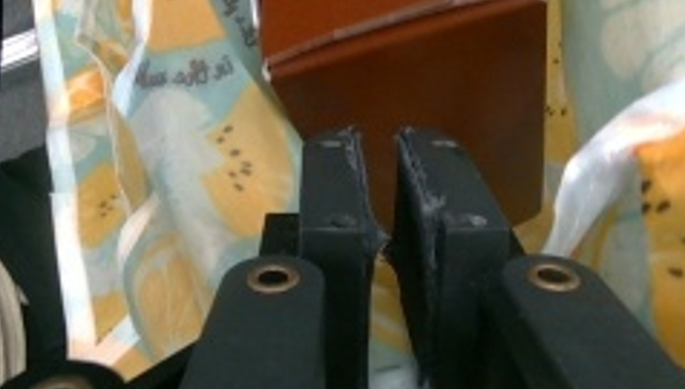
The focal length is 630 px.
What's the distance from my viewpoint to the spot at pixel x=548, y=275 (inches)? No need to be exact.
3 in
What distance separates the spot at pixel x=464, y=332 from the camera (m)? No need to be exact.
0.08 m
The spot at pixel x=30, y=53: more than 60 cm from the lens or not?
yes
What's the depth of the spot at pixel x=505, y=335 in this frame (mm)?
72 mm
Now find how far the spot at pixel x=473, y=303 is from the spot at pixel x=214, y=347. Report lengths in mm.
35 mm
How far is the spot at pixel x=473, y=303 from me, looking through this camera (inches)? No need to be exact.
3 in
